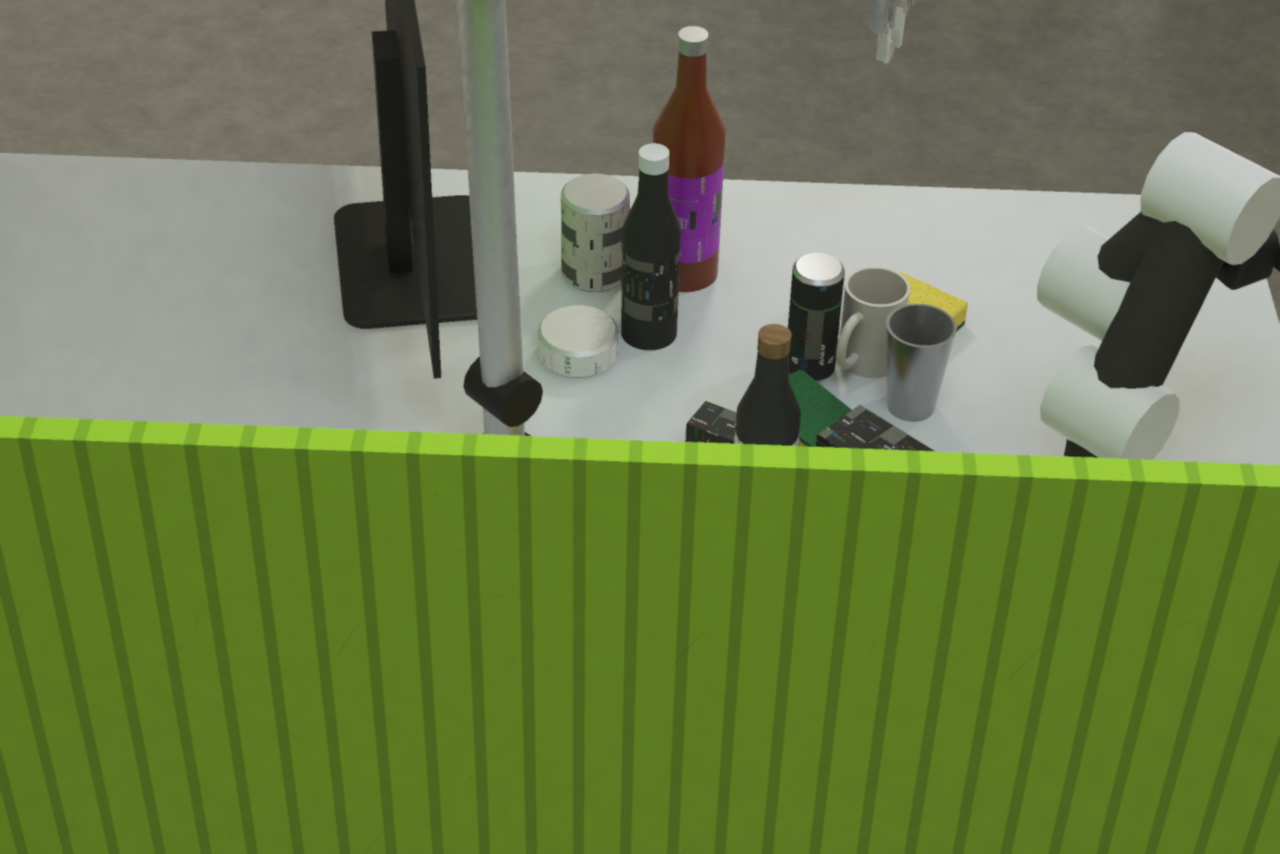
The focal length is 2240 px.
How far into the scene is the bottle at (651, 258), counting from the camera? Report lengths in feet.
Roughly 7.5 feet.
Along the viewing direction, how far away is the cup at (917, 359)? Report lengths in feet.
Roughly 7.3 feet.
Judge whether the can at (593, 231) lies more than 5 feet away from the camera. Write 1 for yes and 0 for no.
1
